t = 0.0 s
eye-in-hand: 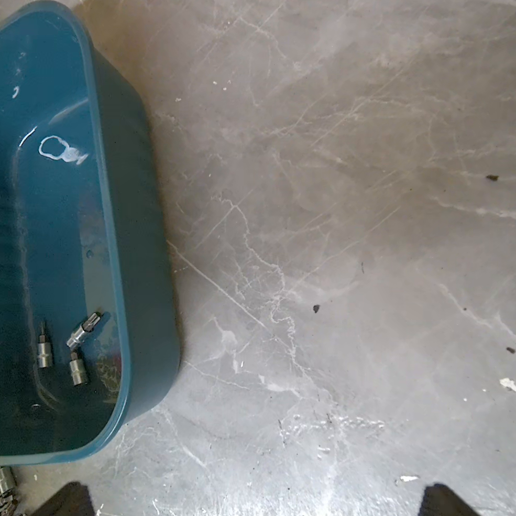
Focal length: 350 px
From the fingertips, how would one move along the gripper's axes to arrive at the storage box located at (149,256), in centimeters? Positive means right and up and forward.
-6.1, 1.3, 14.1
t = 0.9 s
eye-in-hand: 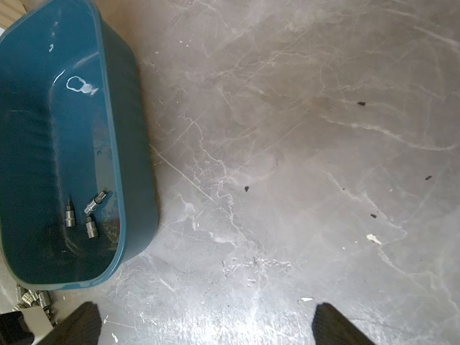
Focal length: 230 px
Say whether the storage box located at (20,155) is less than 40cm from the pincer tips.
yes
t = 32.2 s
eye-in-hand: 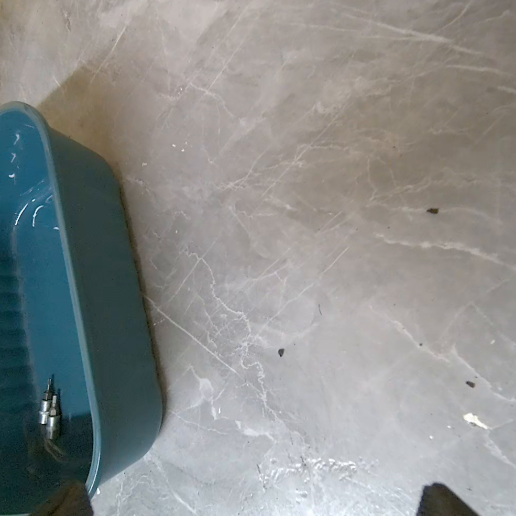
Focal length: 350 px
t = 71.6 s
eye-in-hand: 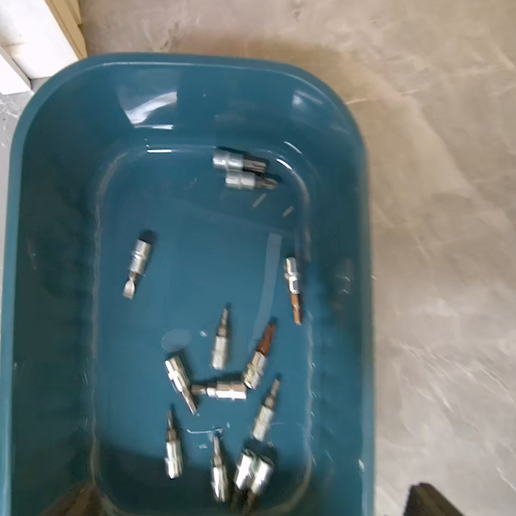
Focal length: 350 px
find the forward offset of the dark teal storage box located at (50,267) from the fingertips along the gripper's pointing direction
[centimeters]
11.2
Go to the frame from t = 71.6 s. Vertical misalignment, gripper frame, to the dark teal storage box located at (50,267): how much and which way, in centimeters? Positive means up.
1.8
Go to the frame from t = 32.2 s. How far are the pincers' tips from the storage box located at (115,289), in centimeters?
16.8
